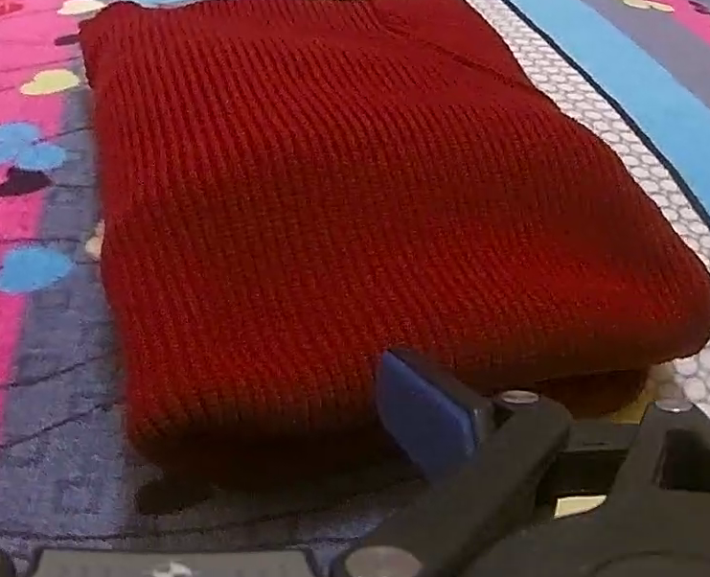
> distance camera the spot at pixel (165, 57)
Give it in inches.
Roughly 13.3 inches.
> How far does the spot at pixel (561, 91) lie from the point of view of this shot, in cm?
I'd say 53.1 centimetres.
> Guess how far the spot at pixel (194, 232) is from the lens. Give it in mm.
259 millimetres or so.
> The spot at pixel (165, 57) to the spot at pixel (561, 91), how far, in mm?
Looks like 326 millimetres.
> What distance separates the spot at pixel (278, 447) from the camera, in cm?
25.8 centimetres.
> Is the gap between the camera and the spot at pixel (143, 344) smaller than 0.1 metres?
Nope
